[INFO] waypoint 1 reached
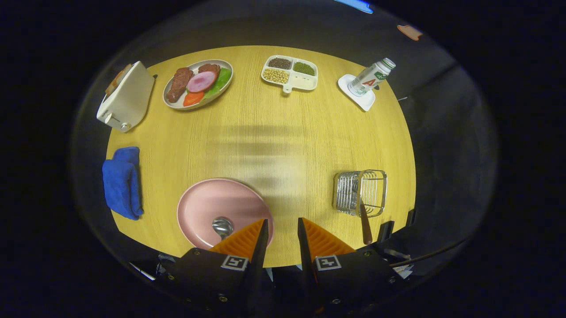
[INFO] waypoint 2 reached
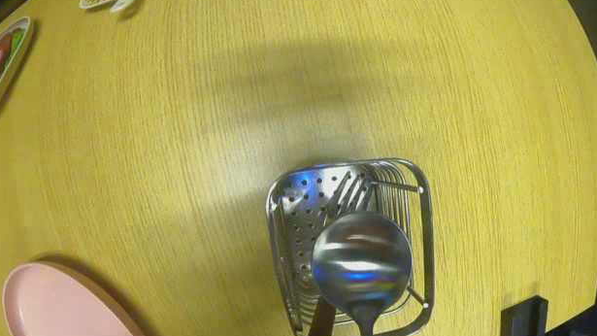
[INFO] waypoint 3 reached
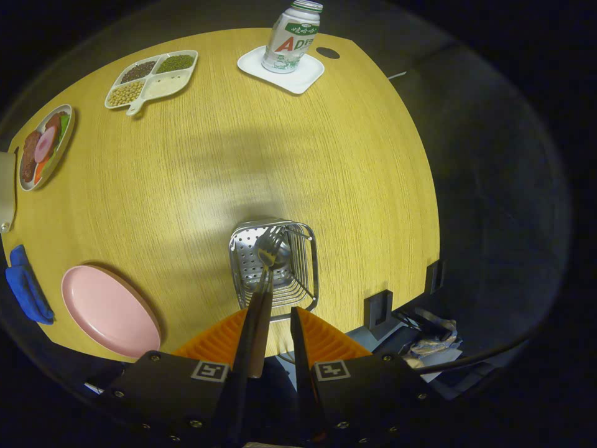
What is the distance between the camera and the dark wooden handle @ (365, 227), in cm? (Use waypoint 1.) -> Roughly 17.5 centimetres
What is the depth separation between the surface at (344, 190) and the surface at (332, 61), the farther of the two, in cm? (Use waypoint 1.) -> Roughly 11.3 centimetres
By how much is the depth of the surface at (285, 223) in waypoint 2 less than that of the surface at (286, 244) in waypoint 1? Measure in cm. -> 5.7 centimetres
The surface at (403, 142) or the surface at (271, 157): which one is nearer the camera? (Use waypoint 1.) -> The surface at (271, 157)
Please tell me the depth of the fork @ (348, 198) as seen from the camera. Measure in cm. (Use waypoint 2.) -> Roughly 21.1 centimetres
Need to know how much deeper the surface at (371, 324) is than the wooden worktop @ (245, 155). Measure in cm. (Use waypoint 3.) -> Roughly 5.2 centimetres
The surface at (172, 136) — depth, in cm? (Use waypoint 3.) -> Roughly 21.5 centimetres
